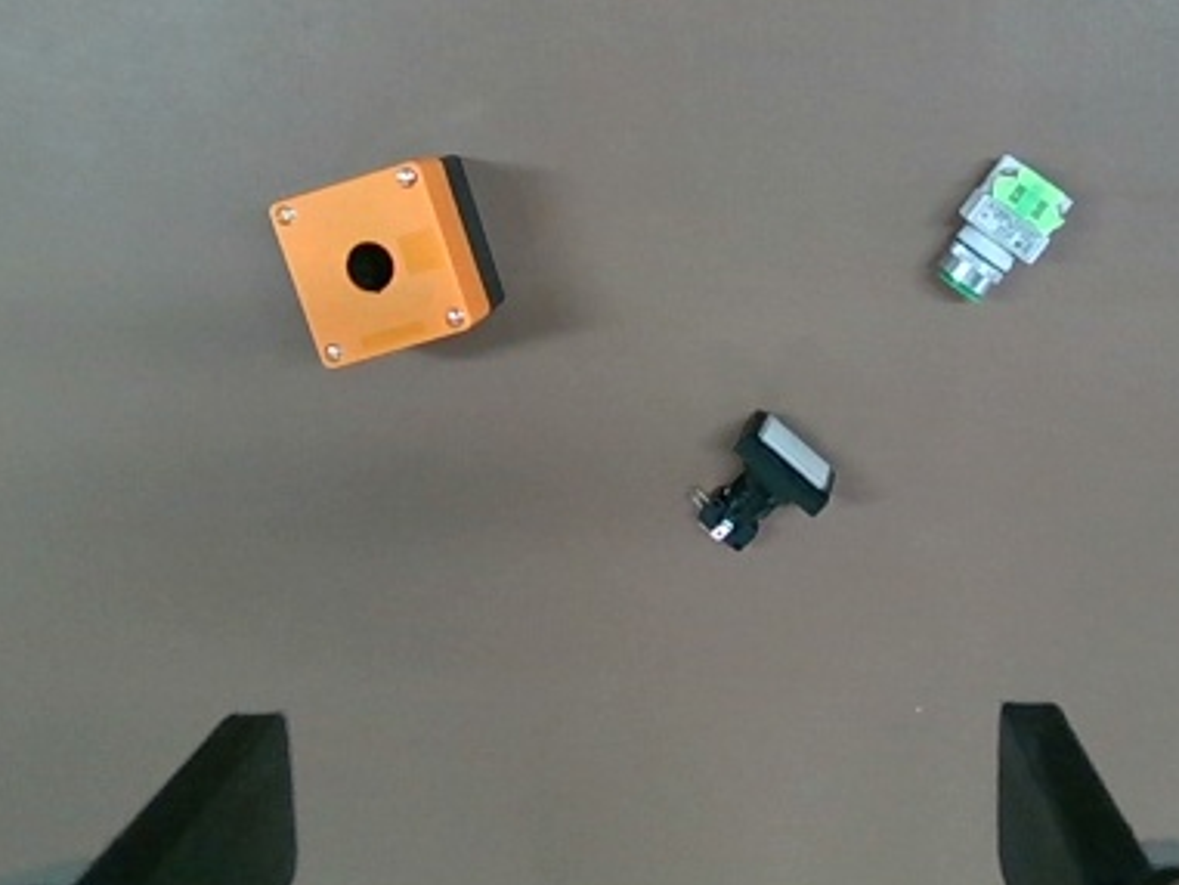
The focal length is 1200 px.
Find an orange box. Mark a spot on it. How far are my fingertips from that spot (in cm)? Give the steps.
Where the fingertips would meet: at (652, 736), depth ≈ 16.4 cm
Orange box: at (385, 252), depth ≈ 53.2 cm
Forward = object depth - fingertip depth = 53.2 - 16.4 = 36.8 cm
Right of the fingertips ≈ -14.1 cm
Down from the fingertips ≈ -7.6 cm
Straight-line distance = √(forward² + right² + down²) = √(36.8² + (-14.1)² + (-7.6)²) = 40.1 cm
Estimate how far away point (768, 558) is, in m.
0.602
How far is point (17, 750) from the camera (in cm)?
64.3
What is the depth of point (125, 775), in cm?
64.2
